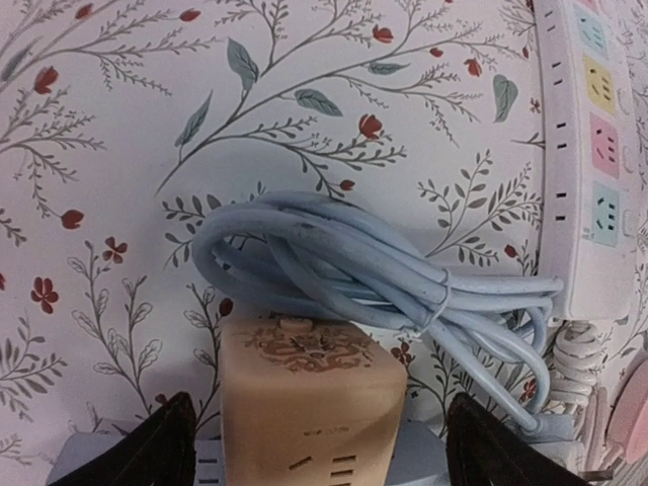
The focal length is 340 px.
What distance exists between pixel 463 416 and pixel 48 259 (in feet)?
0.577

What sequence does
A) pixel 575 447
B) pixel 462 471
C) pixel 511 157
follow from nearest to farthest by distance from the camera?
pixel 462 471
pixel 575 447
pixel 511 157

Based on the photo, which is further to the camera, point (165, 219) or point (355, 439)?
point (165, 219)

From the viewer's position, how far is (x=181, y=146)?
138mm

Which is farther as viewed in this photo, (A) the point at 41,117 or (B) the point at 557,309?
(B) the point at 557,309

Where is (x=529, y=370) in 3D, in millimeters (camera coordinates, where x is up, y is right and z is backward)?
(-82, 130, -179)

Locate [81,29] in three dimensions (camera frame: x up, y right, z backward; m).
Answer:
(0.106, -0.122, -0.124)

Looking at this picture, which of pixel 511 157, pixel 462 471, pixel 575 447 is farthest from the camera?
pixel 511 157

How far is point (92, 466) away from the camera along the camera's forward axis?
0.166ft

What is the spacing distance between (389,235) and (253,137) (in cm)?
7.4

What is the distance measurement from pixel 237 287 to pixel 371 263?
0.050 metres

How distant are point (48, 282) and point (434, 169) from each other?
194mm

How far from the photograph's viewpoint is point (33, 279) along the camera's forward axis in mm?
124

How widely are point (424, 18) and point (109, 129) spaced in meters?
0.172

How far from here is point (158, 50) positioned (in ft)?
0.438

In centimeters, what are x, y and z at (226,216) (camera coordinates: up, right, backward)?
(0.7, -2.8, -10.1)

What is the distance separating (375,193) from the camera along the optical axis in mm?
155

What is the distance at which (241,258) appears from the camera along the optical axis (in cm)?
13.2

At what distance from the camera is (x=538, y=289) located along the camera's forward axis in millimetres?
142

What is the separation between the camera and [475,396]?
0.558 ft

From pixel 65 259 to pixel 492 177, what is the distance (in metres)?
0.217

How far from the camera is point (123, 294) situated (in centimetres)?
13.4
